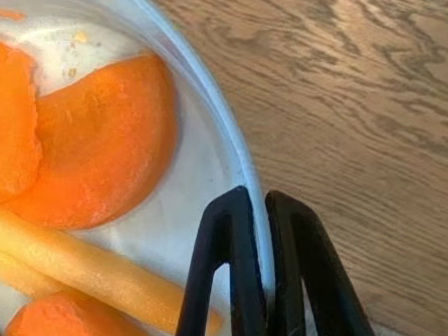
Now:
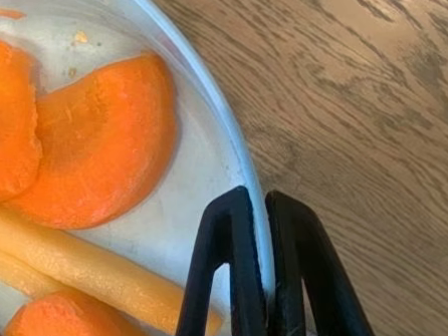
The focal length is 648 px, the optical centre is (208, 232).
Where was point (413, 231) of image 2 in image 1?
[342, 161]
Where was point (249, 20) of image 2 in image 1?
out of view
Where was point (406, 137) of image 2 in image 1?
[316, 76]
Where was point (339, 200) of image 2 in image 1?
[269, 145]
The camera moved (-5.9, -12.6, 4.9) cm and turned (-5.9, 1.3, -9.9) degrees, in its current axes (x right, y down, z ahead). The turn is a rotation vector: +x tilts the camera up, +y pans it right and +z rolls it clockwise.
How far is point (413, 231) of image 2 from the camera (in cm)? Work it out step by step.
In image 1: (342, 161)
Lens distortion: small
Corrected for the turn = (342, 161) rotated by (5.9, -1.3, 9.9) degrees = (345, 117)
Disparity in y = 117 - 231 = -114 px
Pixels from centre = 117 - 232 = -115 px
Depth = (focal length * move down - pixels from centre * move ahead) / disparity = (648 * (-12.6) - (-115) * 4.9) / (-114) = (-8164.8 - (-563.5)) / (-114) = -7601.3 / (-114) = 66.7 cm
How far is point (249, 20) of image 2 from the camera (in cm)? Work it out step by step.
In image 1: out of view, so can't triangulate
Depth by eye ≈ 62.1 cm
